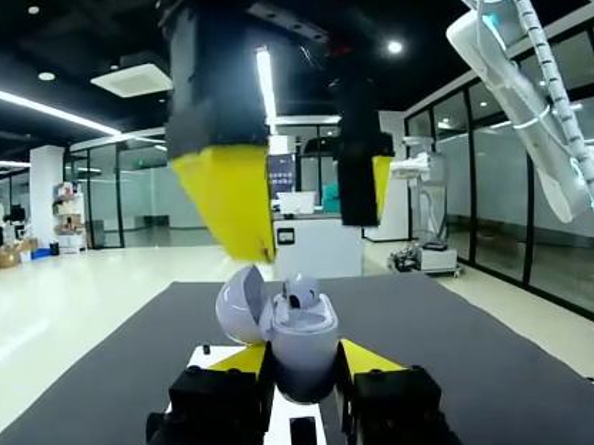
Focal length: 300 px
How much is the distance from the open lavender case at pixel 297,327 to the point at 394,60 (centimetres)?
About 390.1 cm
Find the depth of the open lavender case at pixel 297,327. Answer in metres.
About 0.104 m
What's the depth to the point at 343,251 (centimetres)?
About 280.9 cm
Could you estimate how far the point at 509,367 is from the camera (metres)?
About 0.282 m
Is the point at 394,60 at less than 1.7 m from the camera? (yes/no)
No
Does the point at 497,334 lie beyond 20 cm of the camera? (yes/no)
Yes
